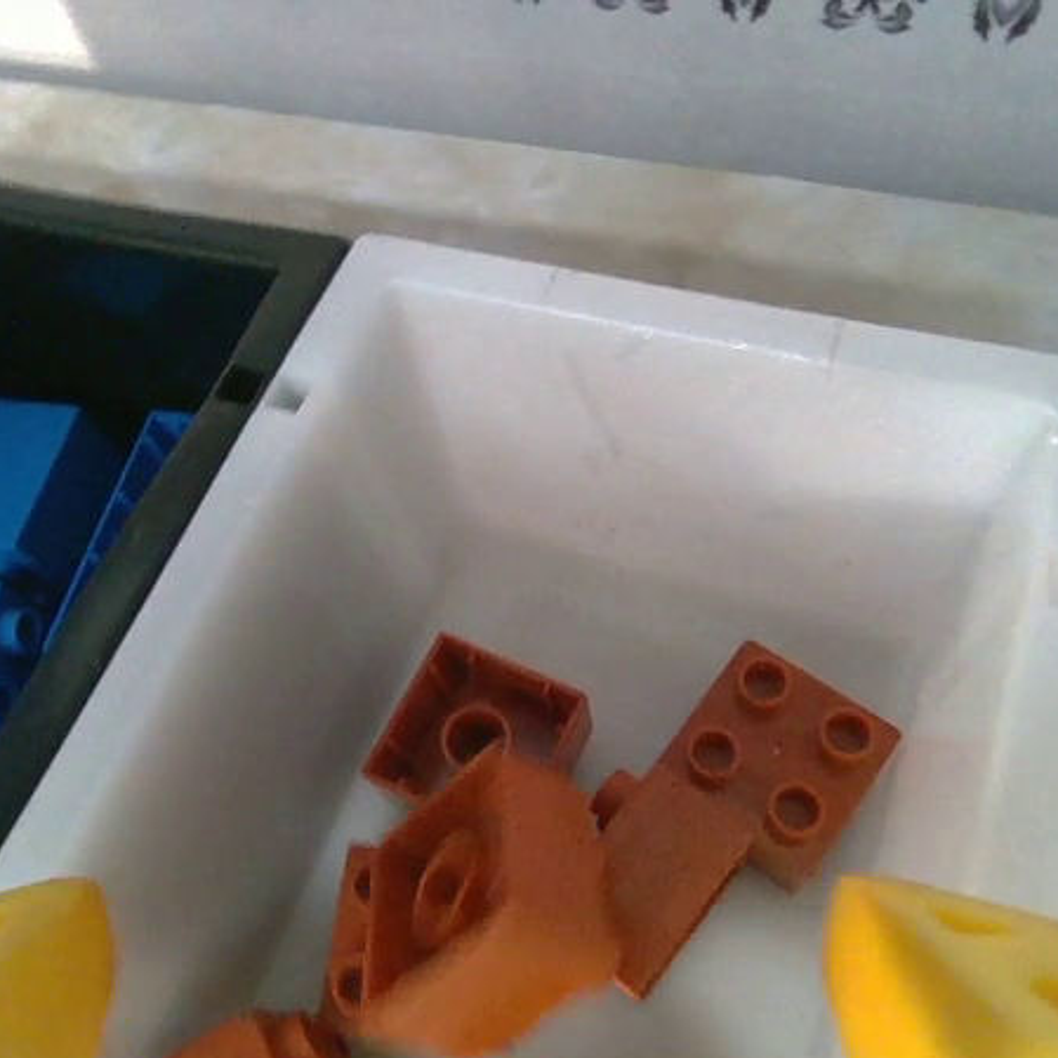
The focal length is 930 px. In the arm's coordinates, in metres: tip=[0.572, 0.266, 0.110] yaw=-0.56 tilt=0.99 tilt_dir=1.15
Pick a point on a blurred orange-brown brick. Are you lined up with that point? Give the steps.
Blurred orange-brown brick: pixel (488, 908)
Spot straight below the gripper: (528, 976)
Offset right in the picture ≈ -0.004 m
Offset up in the picture ≈ 0.009 m
Picture right, in the arm's axes = (cos(yaw), sin(yaw)) = (cos(-0.56), sin(-0.56)) = (0.847, -0.531)
Picture up, in the arm's axes = (-sin(yaw), cos(yaw)) = (0.531, 0.847)
Move = offset right · picture right + offset up · picture up = -0.004 · (0.847, -0.531) + 0.009 · (0.531, 0.847) = (0.001, 0.010) m
Goal = tip + move = (0.572, 0.266) + (0.001, 0.010) = (0.573, 0.276) m
Length of the move = √(0.001² + 0.010²) = 0.010 m
Lined up (within 0.02 m)? 0.010 < 0.02, so yes
